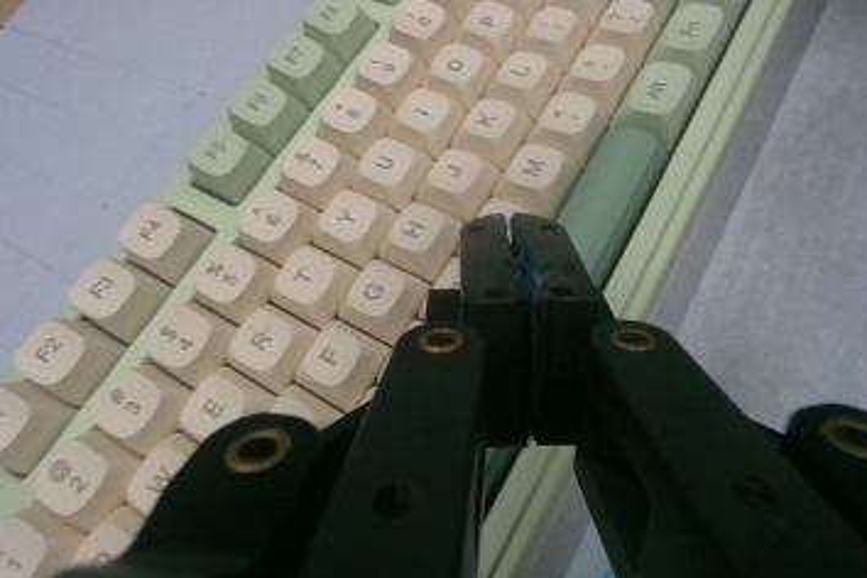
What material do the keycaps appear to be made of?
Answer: The keycaps appear to be made of plastic.
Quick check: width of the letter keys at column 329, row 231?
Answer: It measures about 22 millimetres.
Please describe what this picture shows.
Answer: The picture shows a black robotic gripper positioned over a keyboard with cream and green keys, which rests on a pale surface.
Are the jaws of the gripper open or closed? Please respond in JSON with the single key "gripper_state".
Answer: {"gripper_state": "closed"}
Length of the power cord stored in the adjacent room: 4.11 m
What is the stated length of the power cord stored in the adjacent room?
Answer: The stated length of the power cord is 4.11 m.
